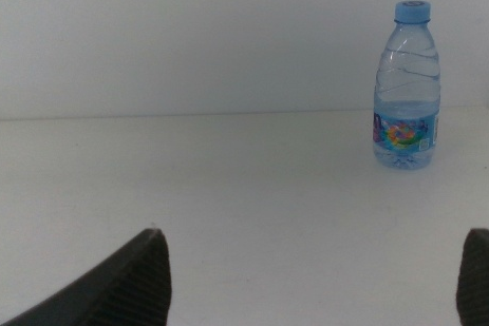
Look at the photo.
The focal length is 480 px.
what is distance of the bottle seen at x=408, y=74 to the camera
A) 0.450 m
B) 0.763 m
A
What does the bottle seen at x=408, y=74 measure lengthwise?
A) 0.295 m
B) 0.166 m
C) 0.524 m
B
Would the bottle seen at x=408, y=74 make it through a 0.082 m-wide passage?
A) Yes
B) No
A
